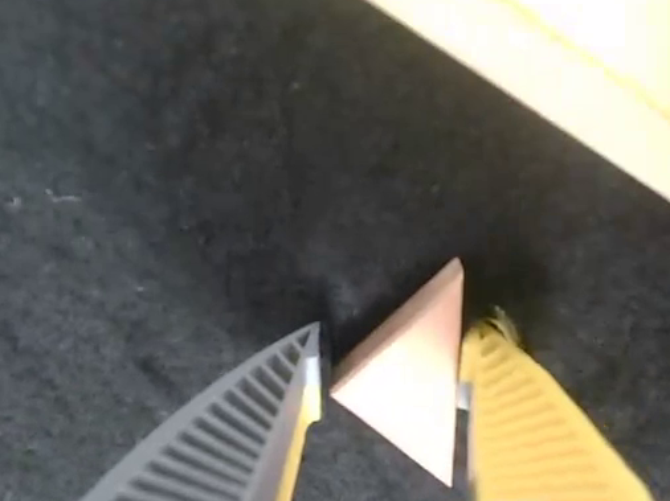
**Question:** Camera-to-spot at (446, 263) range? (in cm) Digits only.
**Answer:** 11.0

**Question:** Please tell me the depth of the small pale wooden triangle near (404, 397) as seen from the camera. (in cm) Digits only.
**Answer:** 11.4

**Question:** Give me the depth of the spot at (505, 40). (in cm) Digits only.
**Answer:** 9.1

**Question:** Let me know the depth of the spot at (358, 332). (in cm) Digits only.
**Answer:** 11.7

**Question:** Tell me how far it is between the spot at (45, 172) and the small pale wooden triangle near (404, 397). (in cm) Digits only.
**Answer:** 7.5

